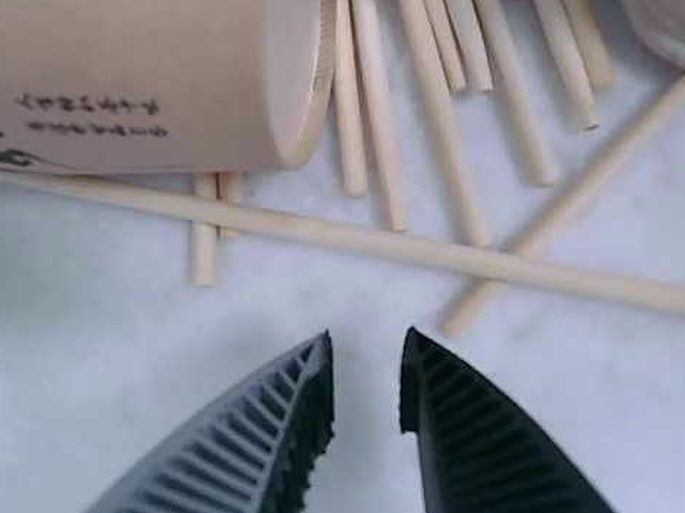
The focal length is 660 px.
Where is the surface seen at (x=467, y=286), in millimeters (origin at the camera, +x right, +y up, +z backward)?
(33, -8, -176)

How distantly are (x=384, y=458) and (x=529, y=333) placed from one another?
0.05 metres

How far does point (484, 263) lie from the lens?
6.73 inches

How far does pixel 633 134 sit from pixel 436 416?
0.10 meters

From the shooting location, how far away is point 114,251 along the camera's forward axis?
185 mm

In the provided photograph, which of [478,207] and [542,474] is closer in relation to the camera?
[542,474]

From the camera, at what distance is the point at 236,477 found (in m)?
0.10

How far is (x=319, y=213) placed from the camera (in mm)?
180

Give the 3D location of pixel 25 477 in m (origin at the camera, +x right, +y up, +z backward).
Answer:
(-0.086, -0.060, -0.186)

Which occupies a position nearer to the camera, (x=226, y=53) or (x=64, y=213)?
(x=226, y=53)

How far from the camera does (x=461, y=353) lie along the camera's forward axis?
174 mm

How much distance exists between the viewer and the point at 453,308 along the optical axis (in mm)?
175

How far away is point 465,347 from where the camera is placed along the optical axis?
0.573ft

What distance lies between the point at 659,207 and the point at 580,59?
0.04m

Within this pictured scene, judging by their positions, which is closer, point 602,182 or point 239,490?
point 239,490

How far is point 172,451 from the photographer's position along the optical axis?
0.327 feet

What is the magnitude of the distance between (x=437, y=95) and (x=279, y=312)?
0.236 ft

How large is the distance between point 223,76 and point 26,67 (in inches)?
1.27

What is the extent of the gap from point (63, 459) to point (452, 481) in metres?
0.13

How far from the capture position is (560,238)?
0.561ft

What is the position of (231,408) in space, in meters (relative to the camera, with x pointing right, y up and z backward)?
(-0.018, -0.025, -0.111)
